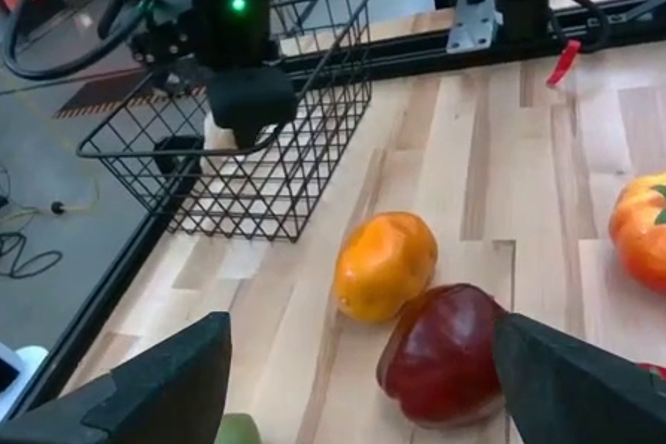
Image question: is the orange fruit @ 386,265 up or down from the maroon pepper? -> up
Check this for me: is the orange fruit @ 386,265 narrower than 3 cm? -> no
